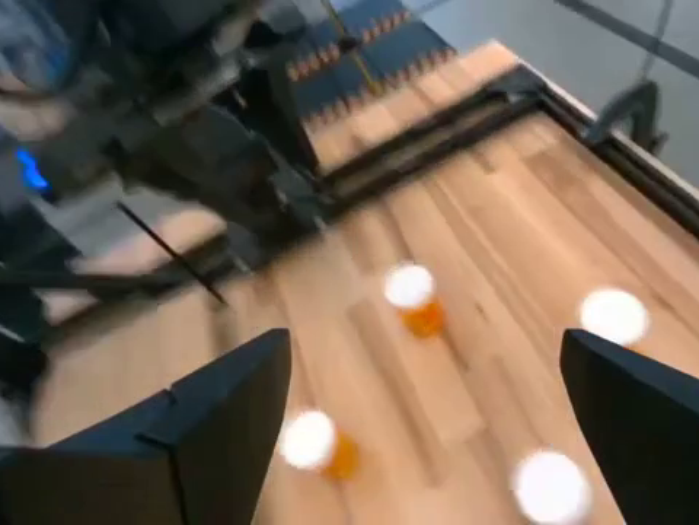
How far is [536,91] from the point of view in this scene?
1.887 ft

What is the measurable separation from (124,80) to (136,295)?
1.326 feet

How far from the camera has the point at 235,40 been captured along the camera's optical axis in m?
0.298

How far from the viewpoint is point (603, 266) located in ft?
1.406

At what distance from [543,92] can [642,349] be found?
0.348m

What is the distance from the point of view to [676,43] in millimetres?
1749

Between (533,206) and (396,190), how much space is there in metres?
0.170

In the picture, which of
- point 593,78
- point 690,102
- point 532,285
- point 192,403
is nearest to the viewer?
point 192,403

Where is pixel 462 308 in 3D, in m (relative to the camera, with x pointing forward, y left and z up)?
(0.461, -0.113, -0.046)

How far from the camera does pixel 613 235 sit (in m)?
0.442

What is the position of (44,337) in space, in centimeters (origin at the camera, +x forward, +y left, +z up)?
(64.4, 39.5, -9.8)

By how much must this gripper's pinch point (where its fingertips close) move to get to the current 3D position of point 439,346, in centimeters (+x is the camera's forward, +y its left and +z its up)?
(34.0, -6.7, -6.1)

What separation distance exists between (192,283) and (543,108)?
1.593ft

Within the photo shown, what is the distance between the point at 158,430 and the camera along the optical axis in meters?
0.063

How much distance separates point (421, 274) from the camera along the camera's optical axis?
16.56 inches

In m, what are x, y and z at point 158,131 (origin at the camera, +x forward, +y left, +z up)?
(0.259, 0.101, 0.069)

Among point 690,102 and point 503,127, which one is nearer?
point 503,127

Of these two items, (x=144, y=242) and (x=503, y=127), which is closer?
(x=503, y=127)

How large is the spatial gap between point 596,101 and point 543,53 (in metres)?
0.434

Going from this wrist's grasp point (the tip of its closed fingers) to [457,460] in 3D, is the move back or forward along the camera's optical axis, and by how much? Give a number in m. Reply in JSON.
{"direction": "forward", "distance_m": 0.275}

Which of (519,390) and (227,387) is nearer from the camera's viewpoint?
(227,387)

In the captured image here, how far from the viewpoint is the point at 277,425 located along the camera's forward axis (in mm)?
97

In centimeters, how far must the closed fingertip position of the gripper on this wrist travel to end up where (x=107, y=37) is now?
26.0

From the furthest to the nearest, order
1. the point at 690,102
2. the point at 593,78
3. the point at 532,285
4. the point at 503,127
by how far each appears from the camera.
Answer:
the point at 593,78, the point at 690,102, the point at 503,127, the point at 532,285

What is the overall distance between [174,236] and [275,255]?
188 millimetres

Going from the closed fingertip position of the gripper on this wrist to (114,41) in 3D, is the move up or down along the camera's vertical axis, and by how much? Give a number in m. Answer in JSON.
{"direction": "up", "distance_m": 0.139}

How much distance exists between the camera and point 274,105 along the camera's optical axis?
31.0 cm
